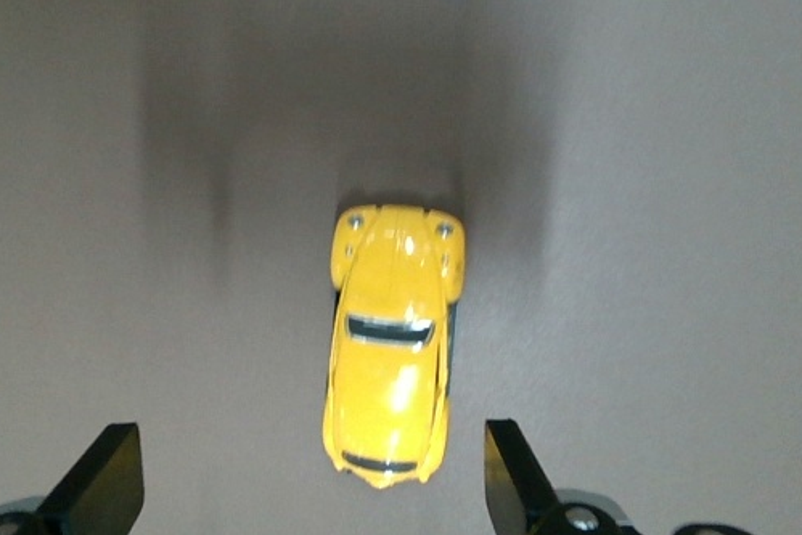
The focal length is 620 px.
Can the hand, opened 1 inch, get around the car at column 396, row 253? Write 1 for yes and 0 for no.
0
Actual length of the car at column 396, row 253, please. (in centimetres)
Roughly 9.3 centimetres at its longest.
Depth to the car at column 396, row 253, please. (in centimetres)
The depth is 19.6 centimetres.
